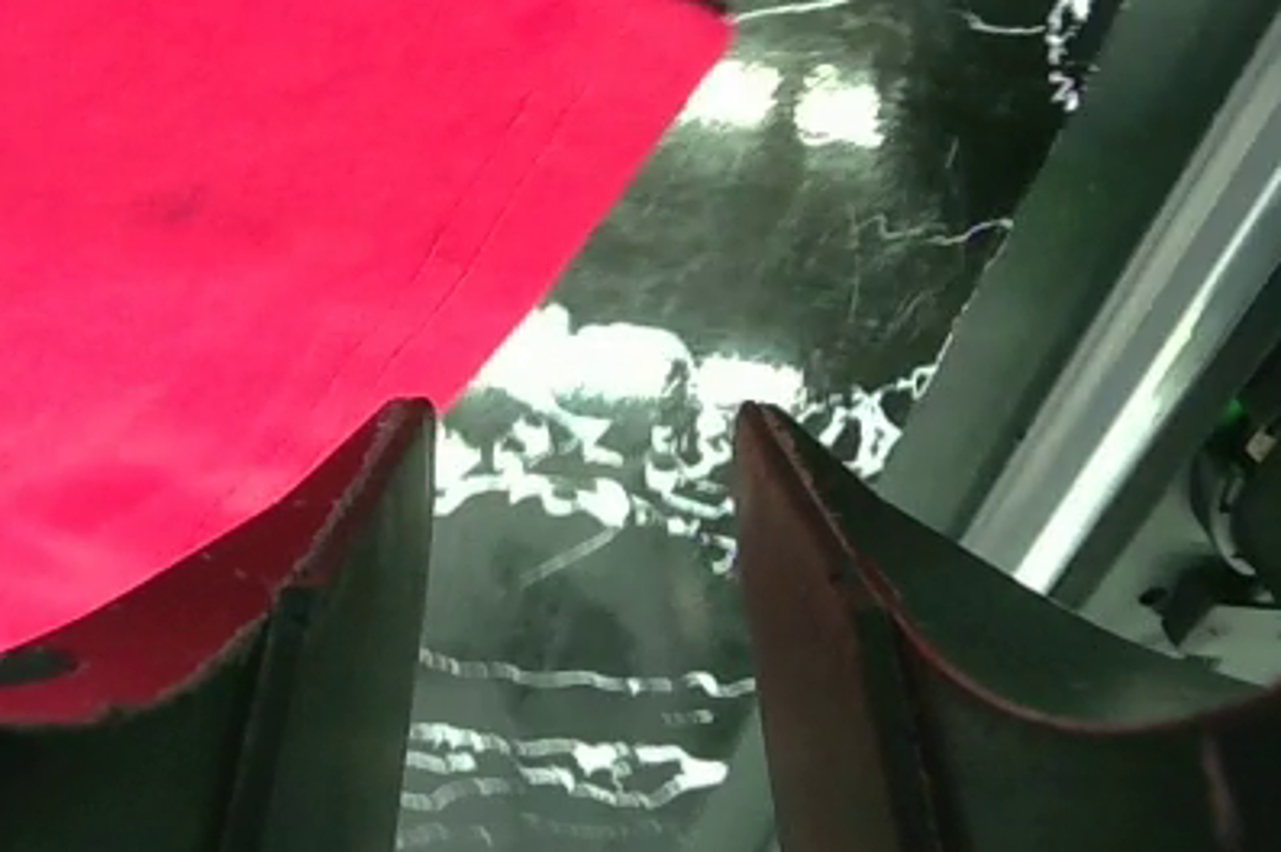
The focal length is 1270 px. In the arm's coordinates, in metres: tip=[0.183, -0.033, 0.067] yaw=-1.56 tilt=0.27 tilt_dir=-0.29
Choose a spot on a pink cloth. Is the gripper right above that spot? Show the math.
Pink cloth: pixel (43, 137)
Going straight down, the gripper lands at: (553, 178)
Gap right in the image ≈ -0.074 m
Gap up in the image ≈ 0.013 m
Image right, in the arm's axes = (cos(yaw), sin(yaw)) = (cos(-1.56), sin(-1.56)) = (0.011, -1.000)
Image up, in the arm's axes = (-sin(yaw), cos(yaw)) = (1.000, 0.011)
Move = gap right × image right + gap up × image up = -0.074 × (0.011, -1.000) + 0.013 × (1.000, 0.011) = (0.012, 0.074) m
Goal = tip + move = (0.183, -0.033) + (0.012, 0.074) = (0.195, 0.041) m
Distance to move = √(0.012² + 0.074²) = 0.075 m
Lined up (within 0.02 m)? 0.075 ≥ 0.02, so no
